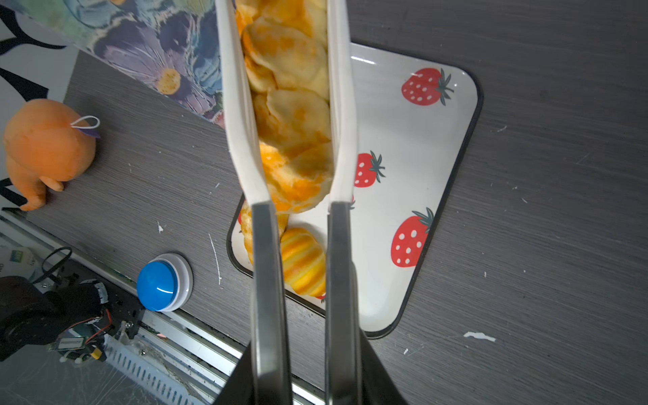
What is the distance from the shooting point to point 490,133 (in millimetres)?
293

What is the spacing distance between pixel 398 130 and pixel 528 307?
10.16 inches

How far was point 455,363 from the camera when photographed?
286mm

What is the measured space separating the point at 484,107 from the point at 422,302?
253 millimetres

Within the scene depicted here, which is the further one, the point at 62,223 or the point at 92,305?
the point at 62,223

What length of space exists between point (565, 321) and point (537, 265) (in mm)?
65

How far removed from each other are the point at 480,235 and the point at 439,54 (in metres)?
0.236

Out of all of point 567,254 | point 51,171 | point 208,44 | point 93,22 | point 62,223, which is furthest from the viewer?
point 62,223

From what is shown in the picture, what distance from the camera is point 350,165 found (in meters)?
0.075

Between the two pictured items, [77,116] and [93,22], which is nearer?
[93,22]

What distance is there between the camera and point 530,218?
0.278m

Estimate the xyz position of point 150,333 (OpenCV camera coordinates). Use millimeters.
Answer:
(-271, 205, 388)

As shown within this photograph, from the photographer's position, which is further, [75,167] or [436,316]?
[75,167]

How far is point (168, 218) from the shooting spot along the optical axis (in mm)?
395

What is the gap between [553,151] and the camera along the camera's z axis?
10.92 inches

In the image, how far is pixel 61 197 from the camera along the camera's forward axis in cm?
45.3

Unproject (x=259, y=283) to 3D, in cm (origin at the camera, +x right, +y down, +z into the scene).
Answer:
(-1.4, 2.0, 6.2)

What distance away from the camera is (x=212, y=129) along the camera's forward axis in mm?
385

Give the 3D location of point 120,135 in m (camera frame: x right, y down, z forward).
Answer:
(-0.354, -0.123, 0.429)

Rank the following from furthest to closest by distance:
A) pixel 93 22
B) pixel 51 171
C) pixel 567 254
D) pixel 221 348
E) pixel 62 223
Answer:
pixel 62 223, pixel 51 171, pixel 221 348, pixel 567 254, pixel 93 22

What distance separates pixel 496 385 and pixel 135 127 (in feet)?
2.175

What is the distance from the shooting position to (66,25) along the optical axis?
155 mm

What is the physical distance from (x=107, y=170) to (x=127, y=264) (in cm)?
17.1
